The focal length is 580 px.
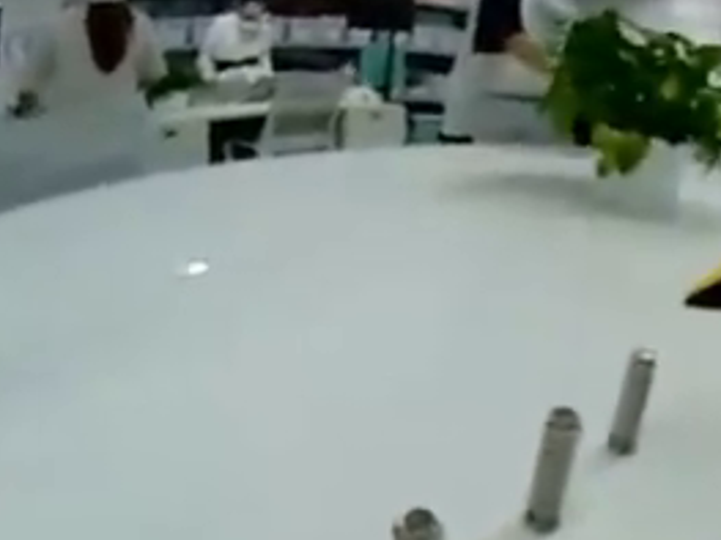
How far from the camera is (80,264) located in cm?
59.8

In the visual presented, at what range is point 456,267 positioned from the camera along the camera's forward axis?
565 mm

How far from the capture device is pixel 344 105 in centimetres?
306.3

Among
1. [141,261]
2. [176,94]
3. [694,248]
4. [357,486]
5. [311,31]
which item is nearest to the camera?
[357,486]

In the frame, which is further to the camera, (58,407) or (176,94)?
(176,94)

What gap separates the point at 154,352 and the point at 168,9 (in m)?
4.396

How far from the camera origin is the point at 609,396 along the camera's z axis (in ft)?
1.091

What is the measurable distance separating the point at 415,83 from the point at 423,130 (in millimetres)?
426

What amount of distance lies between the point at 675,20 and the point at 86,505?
5037mm

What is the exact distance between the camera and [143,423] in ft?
1.029

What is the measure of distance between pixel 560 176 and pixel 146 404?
994 millimetres

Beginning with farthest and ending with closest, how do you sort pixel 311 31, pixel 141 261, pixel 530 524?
pixel 311 31, pixel 141 261, pixel 530 524

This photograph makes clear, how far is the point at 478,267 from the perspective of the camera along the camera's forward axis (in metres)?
0.567

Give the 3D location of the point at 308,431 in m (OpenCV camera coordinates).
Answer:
(-0.030, 0.085, 0.305)

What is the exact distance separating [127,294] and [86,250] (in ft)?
0.649

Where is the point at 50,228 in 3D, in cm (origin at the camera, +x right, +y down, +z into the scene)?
(-46.5, -8.4, 78.1)

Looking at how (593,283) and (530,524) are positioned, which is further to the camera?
(593,283)

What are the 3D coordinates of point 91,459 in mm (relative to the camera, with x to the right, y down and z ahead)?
(-151, 90, 281)

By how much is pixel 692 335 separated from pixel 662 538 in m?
0.261

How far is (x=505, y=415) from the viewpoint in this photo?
12.39 inches

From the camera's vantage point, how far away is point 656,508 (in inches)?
9.17

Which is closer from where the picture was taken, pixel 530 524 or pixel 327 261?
pixel 530 524

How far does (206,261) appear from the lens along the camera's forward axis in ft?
1.913
